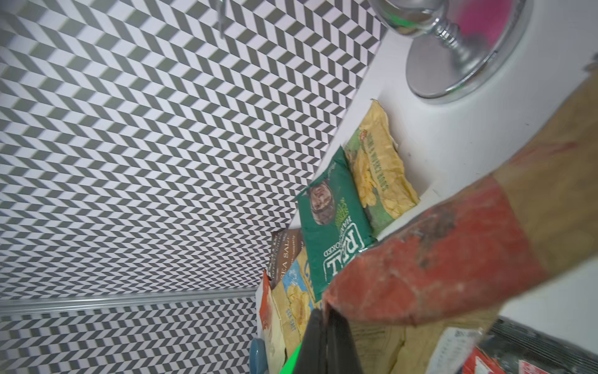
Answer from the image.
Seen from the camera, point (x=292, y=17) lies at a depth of 37.9 cm.
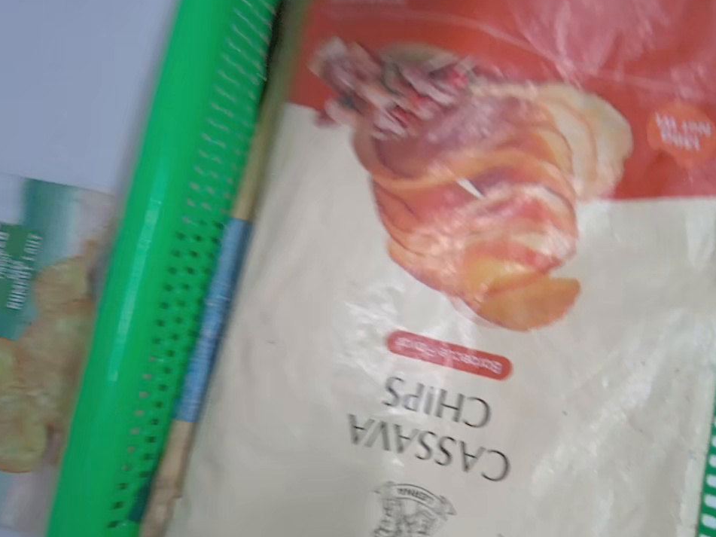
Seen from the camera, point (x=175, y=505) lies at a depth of 19.9 cm.
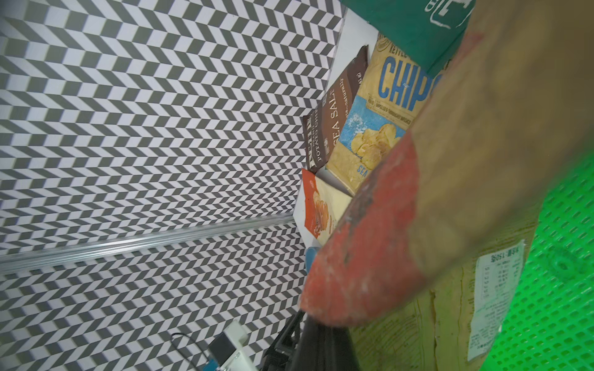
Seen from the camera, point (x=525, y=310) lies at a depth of 23.4 cm.
